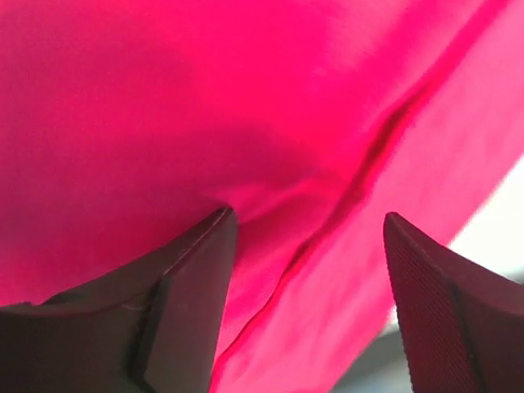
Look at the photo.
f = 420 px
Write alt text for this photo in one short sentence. A blurry close-up of bright pinkish-red fabric between two dark gripper fingers.
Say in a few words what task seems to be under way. handling or folding cloth
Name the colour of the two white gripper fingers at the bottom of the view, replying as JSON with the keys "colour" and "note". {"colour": "dark grey or black", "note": "The gripper fingers are dark, not white."}
how far do I still have to push forward to be even with the crimson t-shirt at pixel (243, 66) 9 mm forward.
Figure out whether the crimson t-shirt at pixel (243, 66) lies left or right of the hand. Left.
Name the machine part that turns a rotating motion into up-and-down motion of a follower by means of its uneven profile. a cam
